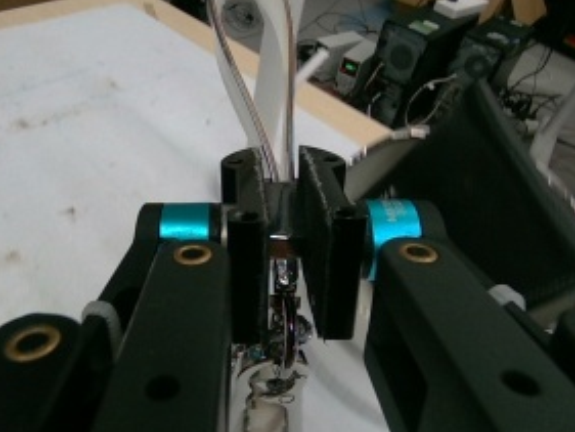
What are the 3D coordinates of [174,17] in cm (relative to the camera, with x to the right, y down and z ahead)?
(-15.5, -27.4, 59.5)

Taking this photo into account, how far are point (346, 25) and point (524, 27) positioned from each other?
33.57 inches

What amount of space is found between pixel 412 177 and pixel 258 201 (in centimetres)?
16.7

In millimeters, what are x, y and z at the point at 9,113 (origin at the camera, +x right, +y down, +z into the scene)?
(-247, -91, 369)

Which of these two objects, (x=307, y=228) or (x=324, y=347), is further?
(x=324, y=347)

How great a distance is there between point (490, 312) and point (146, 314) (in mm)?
48

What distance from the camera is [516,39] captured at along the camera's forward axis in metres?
1.563

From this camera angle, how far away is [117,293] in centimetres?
7.4

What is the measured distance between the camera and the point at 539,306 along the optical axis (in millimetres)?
188

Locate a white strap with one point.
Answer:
(271, 78)

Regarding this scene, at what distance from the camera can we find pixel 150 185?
337 millimetres

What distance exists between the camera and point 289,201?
0.120 meters

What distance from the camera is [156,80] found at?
1.461 feet

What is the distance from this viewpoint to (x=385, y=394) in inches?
3.10

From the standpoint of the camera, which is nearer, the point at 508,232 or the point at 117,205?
the point at 508,232

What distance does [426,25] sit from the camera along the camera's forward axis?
147.2 centimetres

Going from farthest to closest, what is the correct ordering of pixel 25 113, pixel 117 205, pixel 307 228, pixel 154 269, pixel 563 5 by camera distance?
1. pixel 563 5
2. pixel 25 113
3. pixel 117 205
4. pixel 307 228
5. pixel 154 269

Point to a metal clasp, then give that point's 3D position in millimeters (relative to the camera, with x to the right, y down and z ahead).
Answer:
(281, 324), at (-2, 27, 110)

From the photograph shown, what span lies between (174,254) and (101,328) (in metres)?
0.018
